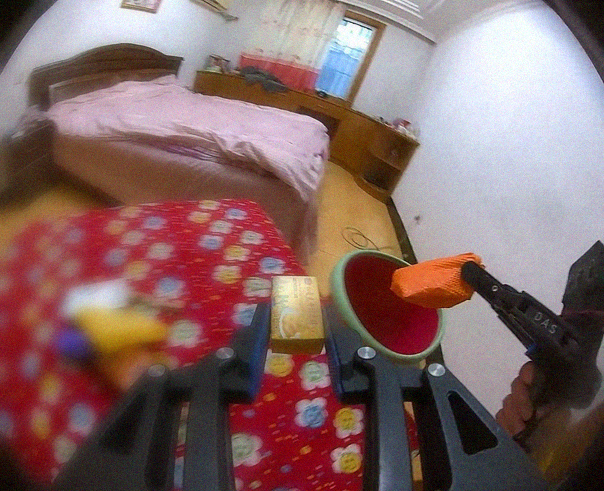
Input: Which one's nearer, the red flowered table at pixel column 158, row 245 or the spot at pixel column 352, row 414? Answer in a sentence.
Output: Looking at the red flowered table at pixel column 158, row 245 and the spot at pixel column 352, row 414, the camera sits closer to the spot at pixel column 352, row 414.
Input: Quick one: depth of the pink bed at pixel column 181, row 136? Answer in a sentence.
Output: The camera sees the pink bed at pixel column 181, row 136 at a depth of 826 millimetres.
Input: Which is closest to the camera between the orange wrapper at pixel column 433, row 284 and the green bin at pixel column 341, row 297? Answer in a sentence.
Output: Measured from the camera, the closer of the orange wrapper at pixel column 433, row 284 and the green bin at pixel column 341, row 297 is the orange wrapper.
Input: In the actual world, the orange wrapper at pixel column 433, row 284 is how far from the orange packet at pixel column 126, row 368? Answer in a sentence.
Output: Between the orange wrapper at pixel column 433, row 284 and the orange packet at pixel column 126, row 368, the distance is 284 millimetres.
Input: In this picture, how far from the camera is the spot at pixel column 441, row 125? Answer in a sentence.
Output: The camera sees the spot at pixel column 441, row 125 at a depth of 1607 millimetres.
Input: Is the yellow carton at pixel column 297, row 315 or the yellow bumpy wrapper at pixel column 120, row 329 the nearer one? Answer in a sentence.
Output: In this photo, of the yellow carton at pixel column 297, row 315 and the yellow bumpy wrapper at pixel column 120, row 329, the one closer to the camera is the yellow carton.
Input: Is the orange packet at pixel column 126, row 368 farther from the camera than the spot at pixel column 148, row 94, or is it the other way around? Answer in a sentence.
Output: Of the orange packet at pixel column 126, row 368 and the spot at pixel column 148, row 94, the one with the larger depth is the spot at pixel column 148, row 94.
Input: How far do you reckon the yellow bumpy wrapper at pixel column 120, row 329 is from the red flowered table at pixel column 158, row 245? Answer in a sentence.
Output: Measured in 3D, the distance from the yellow bumpy wrapper at pixel column 120, row 329 to the red flowered table at pixel column 158, row 245 is 194 millimetres.
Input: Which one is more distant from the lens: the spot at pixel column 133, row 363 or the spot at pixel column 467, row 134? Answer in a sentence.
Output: As for the spot at pixel column 133, row 363 and the spot at pixel column 467, row 134, the farther away is the spot at pixel column 467, row 134.
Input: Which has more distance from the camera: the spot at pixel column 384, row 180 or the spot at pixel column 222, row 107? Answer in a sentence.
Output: From the camera's viewpoint, the farther of the spot at pixel column 222, row 107 and the spot at pixel column 384, row 180 is the spot at pixel column 384, row 180.
